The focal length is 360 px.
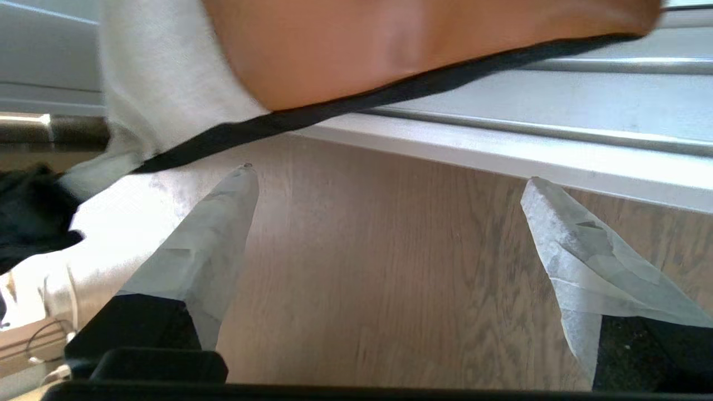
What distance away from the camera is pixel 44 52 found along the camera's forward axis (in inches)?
17.19

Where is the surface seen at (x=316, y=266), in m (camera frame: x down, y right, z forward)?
(0.080, -0.054, 0.449)

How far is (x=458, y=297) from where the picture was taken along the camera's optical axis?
0.340 metres

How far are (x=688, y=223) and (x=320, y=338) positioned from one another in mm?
385

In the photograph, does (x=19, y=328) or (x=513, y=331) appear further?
(x=19, y=328)

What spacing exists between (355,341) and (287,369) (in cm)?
14.8

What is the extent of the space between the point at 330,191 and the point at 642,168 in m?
0.293

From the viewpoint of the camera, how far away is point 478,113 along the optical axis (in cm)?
24.2

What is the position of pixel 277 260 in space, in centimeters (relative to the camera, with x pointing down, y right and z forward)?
(8.1, -11.2, 49.3)

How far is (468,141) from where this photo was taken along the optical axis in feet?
0.815

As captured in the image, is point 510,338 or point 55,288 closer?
point 510,338

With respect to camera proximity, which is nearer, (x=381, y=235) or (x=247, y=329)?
(x=381, y=235)

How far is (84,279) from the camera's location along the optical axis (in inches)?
40.06

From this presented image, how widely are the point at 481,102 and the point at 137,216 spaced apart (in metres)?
0.748

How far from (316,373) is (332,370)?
0.117ft

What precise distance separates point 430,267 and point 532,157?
6.37 inches

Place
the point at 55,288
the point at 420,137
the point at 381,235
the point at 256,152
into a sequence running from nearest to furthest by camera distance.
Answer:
the point at 420,137
the point at 381,235
the point at 256,152
the point at 55,288

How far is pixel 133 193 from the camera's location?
74.2cm

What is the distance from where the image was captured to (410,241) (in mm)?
363

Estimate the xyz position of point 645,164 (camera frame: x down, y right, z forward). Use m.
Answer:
(-0.021, 0.156, 0.194)

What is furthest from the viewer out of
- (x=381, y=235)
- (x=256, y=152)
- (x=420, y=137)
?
(x=256, y=152)

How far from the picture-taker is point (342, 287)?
42.7cm

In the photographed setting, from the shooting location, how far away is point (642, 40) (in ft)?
0.614
